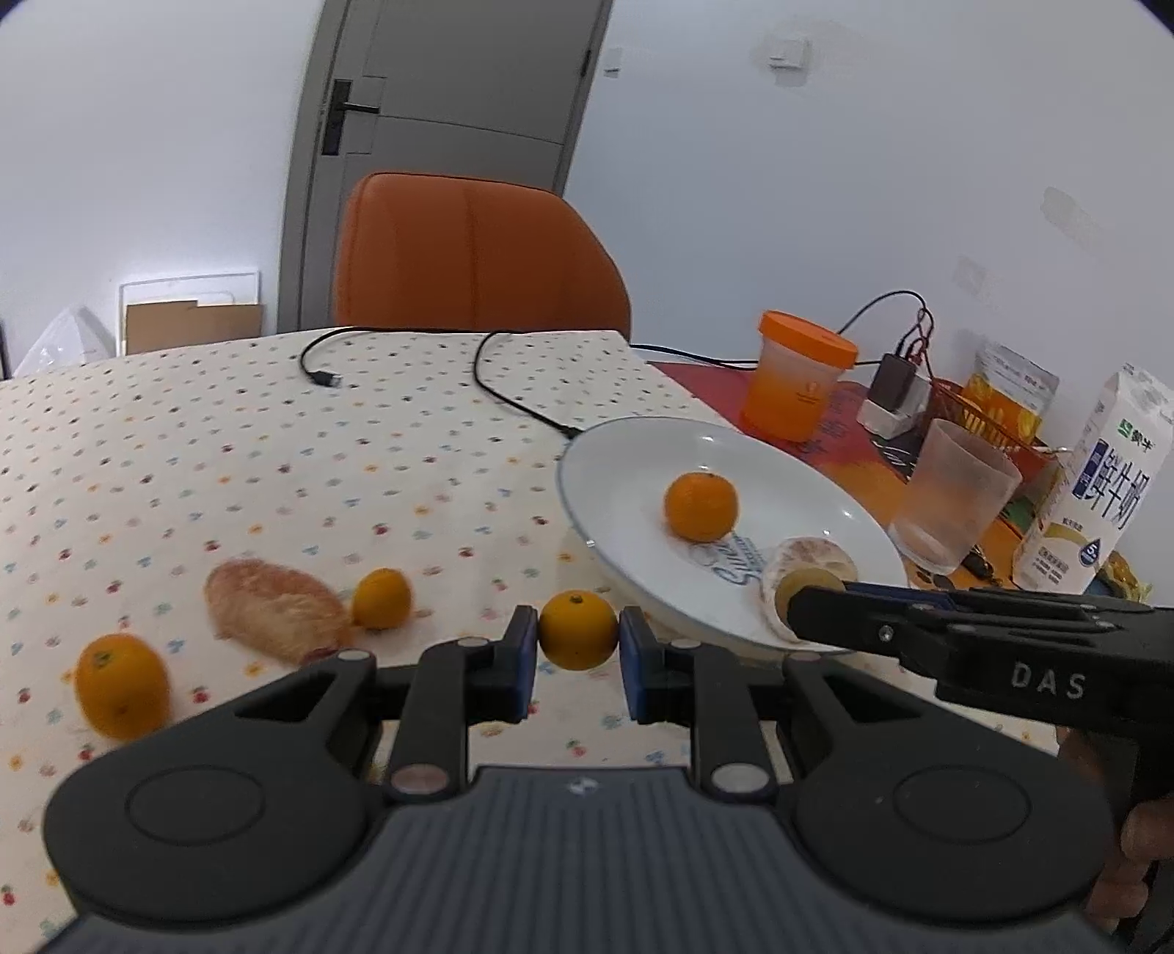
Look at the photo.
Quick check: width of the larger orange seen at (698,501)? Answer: The larger orange seen at (698,501) is approximately 43mm in width.
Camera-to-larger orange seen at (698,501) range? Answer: Looking through the camera, the larger orange seen at (698,501) is about 298mm away.
